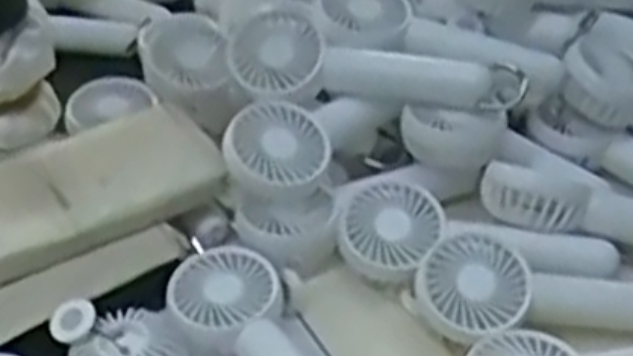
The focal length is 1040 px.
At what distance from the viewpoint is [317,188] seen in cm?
58.4

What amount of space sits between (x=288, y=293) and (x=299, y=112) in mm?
103

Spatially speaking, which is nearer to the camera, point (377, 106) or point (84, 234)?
point (84, 234)

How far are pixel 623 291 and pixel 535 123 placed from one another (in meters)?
0.13

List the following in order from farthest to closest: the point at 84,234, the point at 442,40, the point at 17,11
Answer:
the point at 442,40 → the point at 84,234 → the point at 17,11

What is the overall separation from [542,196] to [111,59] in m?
0.37

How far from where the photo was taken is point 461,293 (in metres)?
0.51

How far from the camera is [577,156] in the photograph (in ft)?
2.04

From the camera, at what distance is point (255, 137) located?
1.865 feet

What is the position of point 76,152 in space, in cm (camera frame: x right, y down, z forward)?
(-13.4, -1.4, 58.2)

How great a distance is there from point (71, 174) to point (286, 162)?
4.61 inches

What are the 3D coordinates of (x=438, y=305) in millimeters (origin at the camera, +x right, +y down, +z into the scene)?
(61, 63, 514)

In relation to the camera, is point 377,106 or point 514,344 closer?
point 514,344

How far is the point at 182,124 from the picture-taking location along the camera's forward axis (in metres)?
0.59

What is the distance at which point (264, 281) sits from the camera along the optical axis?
0.53 metres

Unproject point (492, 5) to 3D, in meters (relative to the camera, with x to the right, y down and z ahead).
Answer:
(0.106, -0.104, 0.628)

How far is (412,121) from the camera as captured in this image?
575mm

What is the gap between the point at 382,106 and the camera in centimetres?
61.4

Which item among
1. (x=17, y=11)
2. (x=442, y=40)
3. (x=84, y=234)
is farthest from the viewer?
(x=442, y=40)

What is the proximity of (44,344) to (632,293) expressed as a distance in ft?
0.97

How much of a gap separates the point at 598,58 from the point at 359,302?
7.97 inches

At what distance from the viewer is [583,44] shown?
60.6 cm
